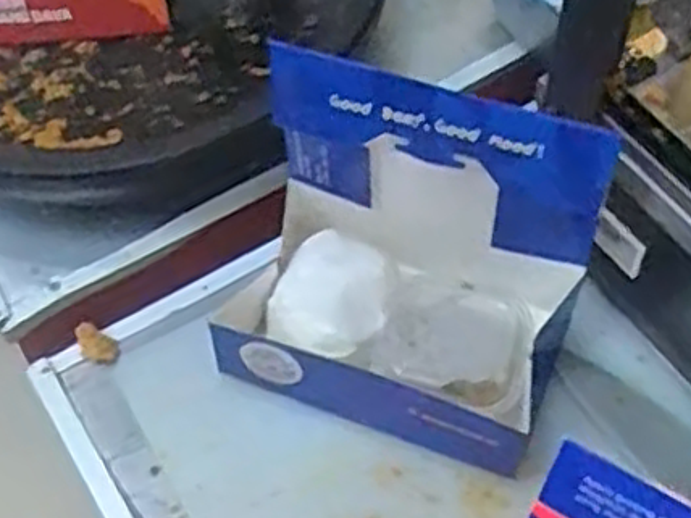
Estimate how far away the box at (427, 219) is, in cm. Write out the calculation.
Opposite edges: (270, 52), (620, 147)
Actual span ≈ 18.8 cm
Span in the image = √((620 − 270)² + (147 − 52)²) = 363 px
Focal length ≈ 1010 px
Distance = focal length × actual span / span in the image = 1010 × 18.8 / 363 = 52.3 cm
